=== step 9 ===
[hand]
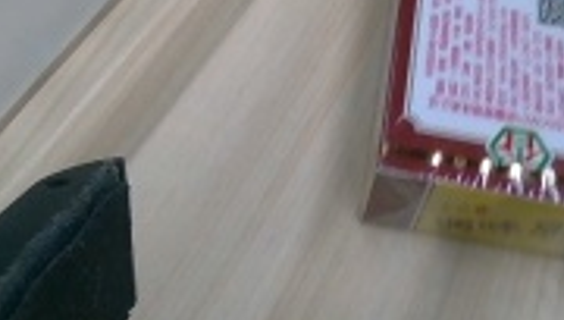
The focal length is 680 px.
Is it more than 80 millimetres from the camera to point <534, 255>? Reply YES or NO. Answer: YES
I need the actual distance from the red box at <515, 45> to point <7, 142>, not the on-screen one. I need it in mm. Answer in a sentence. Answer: Measured in 3D, the distance from the red box at <515, 45> to point <7, 142> is 120 millimetres.
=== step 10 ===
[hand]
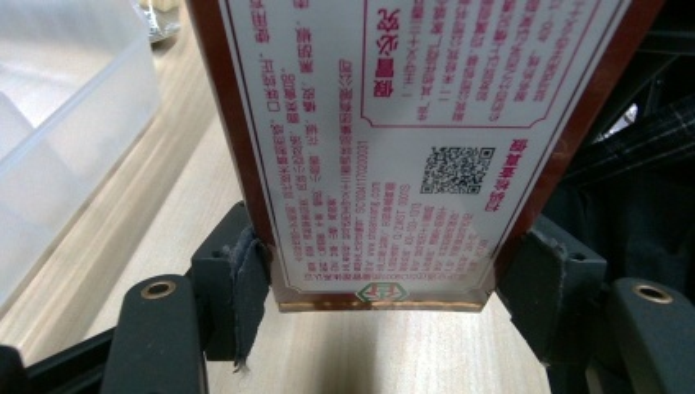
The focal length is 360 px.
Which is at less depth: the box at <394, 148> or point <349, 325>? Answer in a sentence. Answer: For the box at <394, 148> versus point <349, 325>, closer to the camera is the box at <394, 148>.
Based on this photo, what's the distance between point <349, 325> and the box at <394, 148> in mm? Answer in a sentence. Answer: Going straight from point <349, 325> to the box at <394, 148> covers 108 millimetres.
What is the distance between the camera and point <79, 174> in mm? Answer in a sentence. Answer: Point <79, 174> sits 150 millimetres from the camera.
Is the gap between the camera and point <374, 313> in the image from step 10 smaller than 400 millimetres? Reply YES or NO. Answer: YES
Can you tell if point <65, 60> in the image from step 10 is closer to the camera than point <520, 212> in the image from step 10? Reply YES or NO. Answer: NO
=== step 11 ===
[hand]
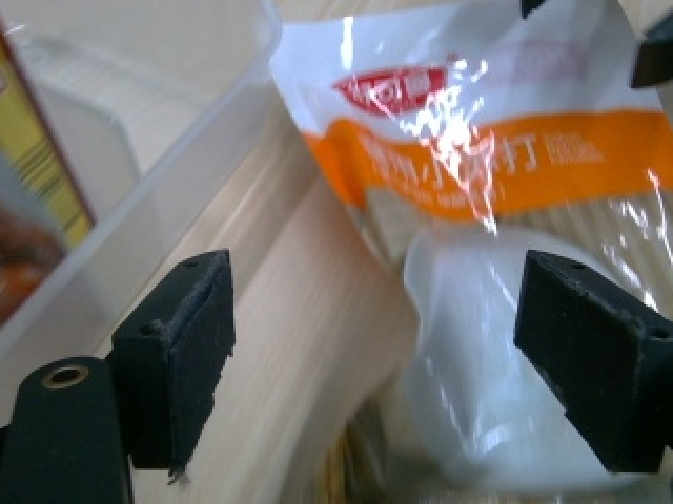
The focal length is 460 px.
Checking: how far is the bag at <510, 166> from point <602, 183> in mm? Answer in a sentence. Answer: Point <602, 183> lies at a distance from the bag at <510, 166> of about 32 millimetres.
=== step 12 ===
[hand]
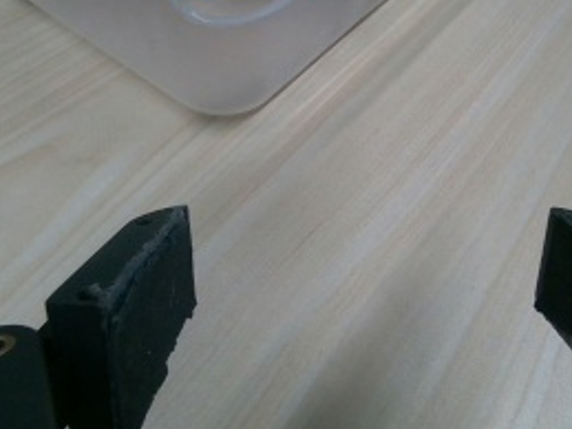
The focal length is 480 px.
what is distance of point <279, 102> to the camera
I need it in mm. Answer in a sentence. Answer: The distance from the camera to point <279, 102> is 190 millimetres.
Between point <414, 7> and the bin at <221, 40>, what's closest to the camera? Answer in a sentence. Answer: From the camera's viewpoint, the closer of point <414, 7> and the bin at <221, 40> is the bin at <221, 40>.
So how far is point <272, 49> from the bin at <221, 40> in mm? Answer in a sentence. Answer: In the real scene, point <272, 49> and the bin at <221, 40> are separated by 22 millimetres, point to point.
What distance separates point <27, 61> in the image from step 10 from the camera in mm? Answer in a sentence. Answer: Relative to the camera, point <27, 61> in the image from step 10 sits at a depth of 212 millimetres.
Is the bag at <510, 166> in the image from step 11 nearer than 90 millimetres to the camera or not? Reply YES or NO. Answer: NO
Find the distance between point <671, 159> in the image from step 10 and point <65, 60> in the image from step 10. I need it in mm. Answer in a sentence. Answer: The distance of point <671, 159> in the image from step 10 from point <65, 60> in the image from step 10 is about 397 millimetres.
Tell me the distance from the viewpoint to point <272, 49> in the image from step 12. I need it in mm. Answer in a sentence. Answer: The photo places point <272, 49> in the image from step 12 at a depth of 154 millimetres.
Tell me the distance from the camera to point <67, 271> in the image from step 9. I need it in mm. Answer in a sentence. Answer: The camera is separated from point <67, 271> in the image from step 9 by 75 millimetres.
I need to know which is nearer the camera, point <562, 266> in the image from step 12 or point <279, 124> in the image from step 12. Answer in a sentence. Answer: Between point <562, 266> in the image from step 12 and point <279, 124> in the image from step 12, the one more in the foreground is point <562, 266> in the image from step 12.
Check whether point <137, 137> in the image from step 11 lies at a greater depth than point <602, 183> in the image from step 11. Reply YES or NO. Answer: YES
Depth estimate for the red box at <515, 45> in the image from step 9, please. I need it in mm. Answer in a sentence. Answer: The depth of the red box at <515, 45> in the image from step 9 is 153 millimetres.
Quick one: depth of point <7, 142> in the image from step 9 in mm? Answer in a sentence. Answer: The photo places point <7, 142> in the image from step 9 at a depth of 164 millimetres.
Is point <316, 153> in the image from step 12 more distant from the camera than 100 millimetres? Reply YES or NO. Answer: YES
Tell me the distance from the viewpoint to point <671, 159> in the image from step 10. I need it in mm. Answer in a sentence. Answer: Point <671, 159> in the image from step 10 sits 247 millimetres from the camera.
